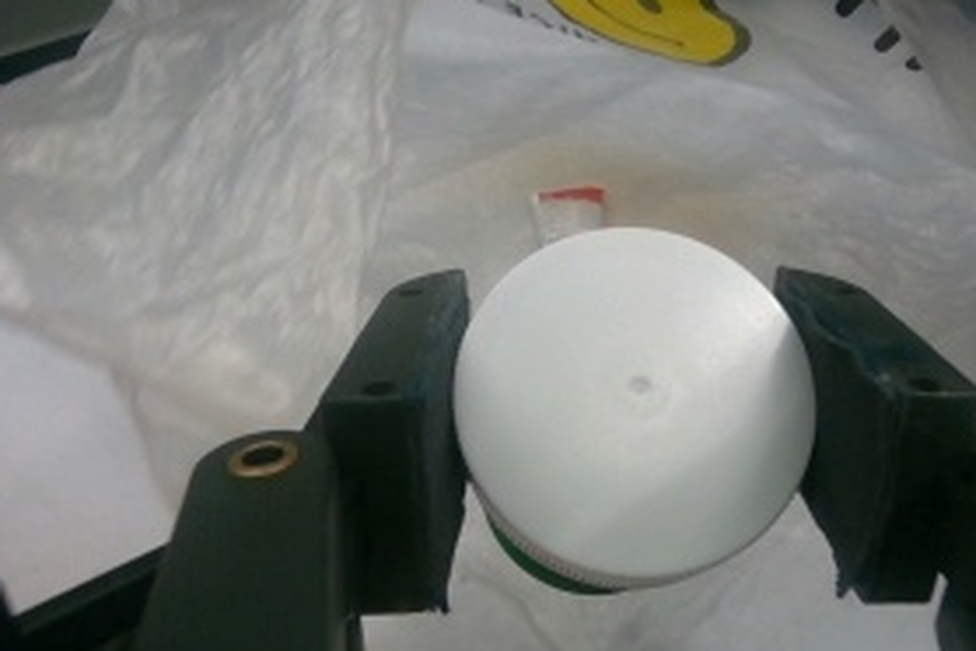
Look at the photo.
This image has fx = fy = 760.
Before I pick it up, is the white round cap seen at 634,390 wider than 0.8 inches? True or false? true
